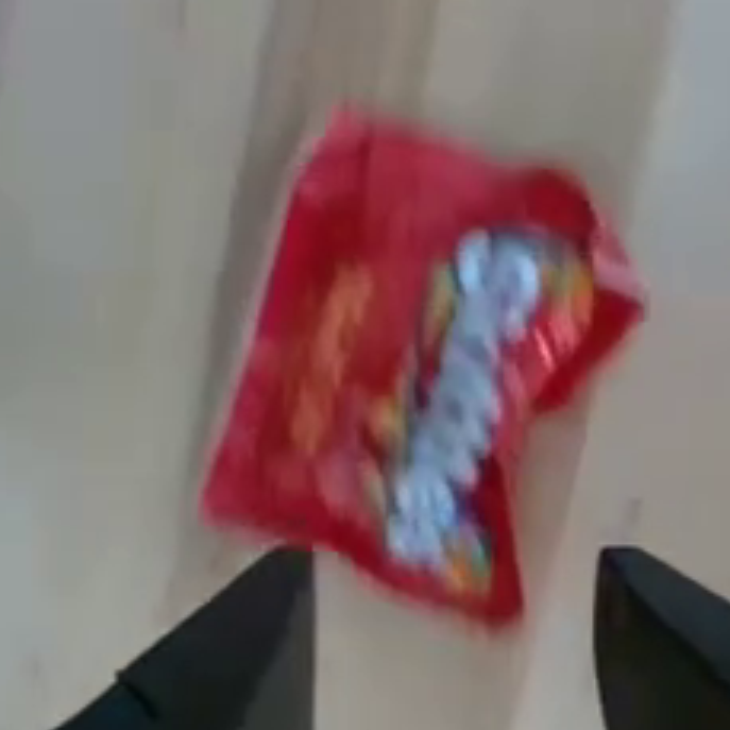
Please work out how wide the red shiny candy packet is. [inches]
=> 2.2 inches
